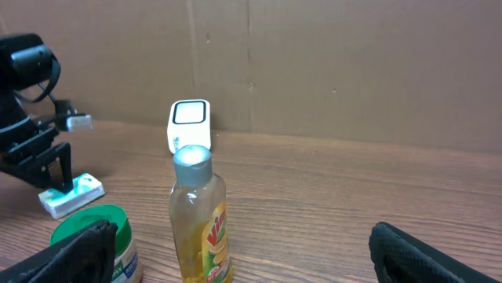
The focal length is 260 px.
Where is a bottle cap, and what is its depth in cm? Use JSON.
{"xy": [192, 156], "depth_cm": 20.6}
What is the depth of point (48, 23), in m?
0.702
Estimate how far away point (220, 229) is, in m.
0.230
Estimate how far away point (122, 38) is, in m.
0.654
